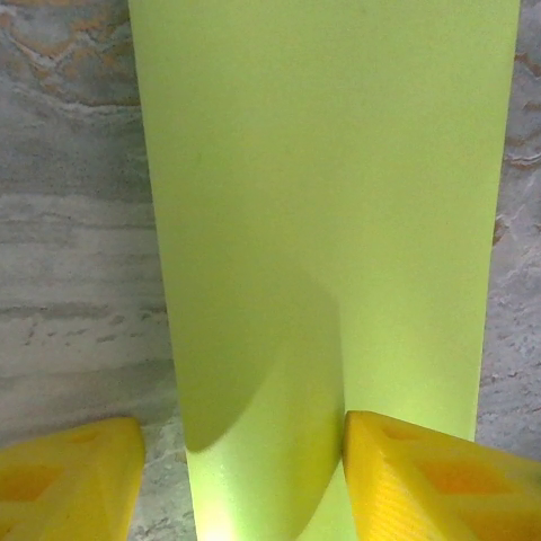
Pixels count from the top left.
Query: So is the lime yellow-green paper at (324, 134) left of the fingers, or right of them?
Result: For the lime yellow-green paper at (324, 134), it's right.
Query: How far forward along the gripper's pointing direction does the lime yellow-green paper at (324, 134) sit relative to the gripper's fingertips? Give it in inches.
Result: 0.8 in or so.
